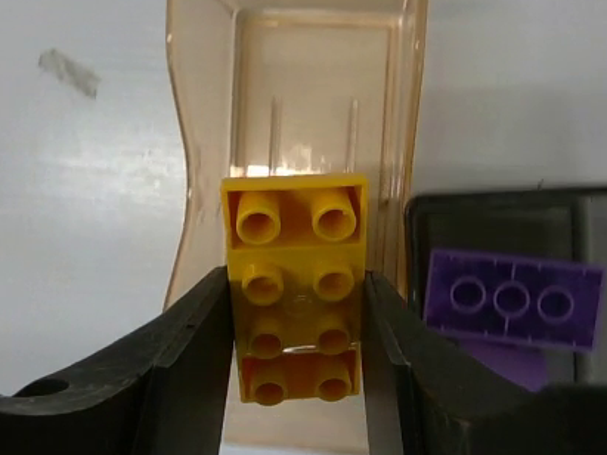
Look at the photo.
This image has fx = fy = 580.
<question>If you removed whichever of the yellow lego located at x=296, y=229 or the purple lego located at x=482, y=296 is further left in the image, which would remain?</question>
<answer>the purple lego</answer>
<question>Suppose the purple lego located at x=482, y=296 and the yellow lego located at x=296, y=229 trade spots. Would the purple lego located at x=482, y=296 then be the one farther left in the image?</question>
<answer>yes</answer>
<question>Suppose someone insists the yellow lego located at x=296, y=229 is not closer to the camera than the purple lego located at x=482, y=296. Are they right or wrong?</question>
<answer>wrong</answer>
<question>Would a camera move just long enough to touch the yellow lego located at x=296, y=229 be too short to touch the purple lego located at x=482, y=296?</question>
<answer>yes</answer>
